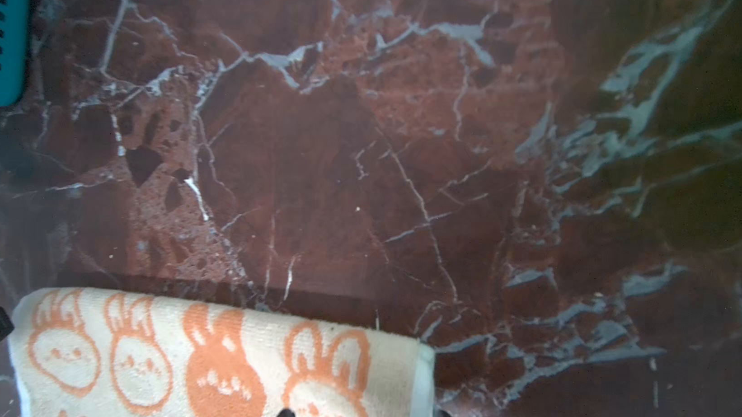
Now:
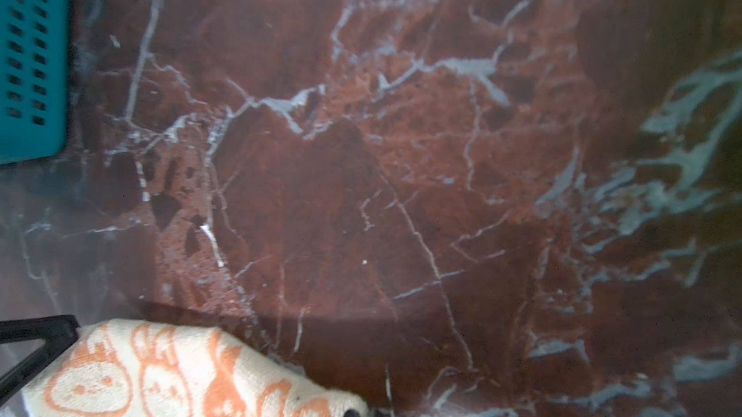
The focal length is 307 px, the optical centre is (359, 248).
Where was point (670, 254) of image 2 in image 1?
[621, 191]
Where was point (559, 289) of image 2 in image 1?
[533, 225]
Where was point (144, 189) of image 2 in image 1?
[119, 143]
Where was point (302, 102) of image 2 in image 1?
[300, 58]
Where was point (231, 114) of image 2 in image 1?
[223, 68]
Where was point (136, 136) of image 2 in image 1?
[112, 88]
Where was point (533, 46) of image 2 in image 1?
[515, 16]
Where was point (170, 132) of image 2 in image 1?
[152, 85]
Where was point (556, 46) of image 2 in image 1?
[534, 17]
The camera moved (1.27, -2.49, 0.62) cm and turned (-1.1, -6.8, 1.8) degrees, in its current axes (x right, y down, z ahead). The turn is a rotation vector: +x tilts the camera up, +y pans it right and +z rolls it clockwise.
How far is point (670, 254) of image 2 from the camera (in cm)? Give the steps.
In image 1: (621, 191)
Lens distortion: small
Corrected for the turn = (621, 191) rotated by (1.1, 6.8, -1.8) degrees = (690, 168)
Disparity in y = 168 - 254 = -86 px
Pixels from centre = 168 - 248 = -80 px
Depth = (focal length · move down - pixels from centre · move ahead) / disparity = (307 · (-2.49) - (-80) · 0.62) / (-86) = (-764.43 - (-49.6)) / (-86) = -714.83 / (-86) = 8.3 cm
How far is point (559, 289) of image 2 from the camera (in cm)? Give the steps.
In image 1: (533, 225)
Lens distortion: small
Corrected for the turn = (533, 225) rotated by (1.1, 6.8, -1.8) degrees = (584, 210)
Disparity in y = 210 - 289 = -79 px
Pixels from centre = 210 - 248 = -38 px
Depth = (focal length · move down - pixels from centre · move ahead) / disparity = (307 · (-2.49) - (-38) · 0.62) / (-79) = (-764.43 - (-23.56)) / (-79) = -740.87 / (-79) = 9.4 cm
